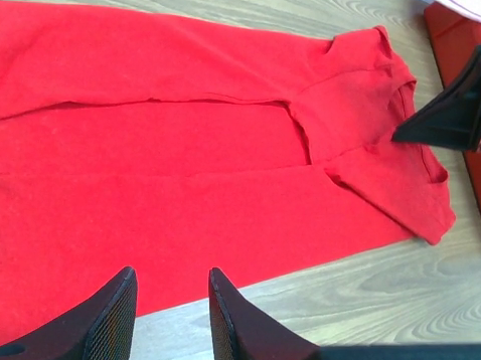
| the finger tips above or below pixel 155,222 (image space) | below |
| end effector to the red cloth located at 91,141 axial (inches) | 6.9 |
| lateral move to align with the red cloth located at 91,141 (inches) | 2.8 left |
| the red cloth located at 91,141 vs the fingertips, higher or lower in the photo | higher |
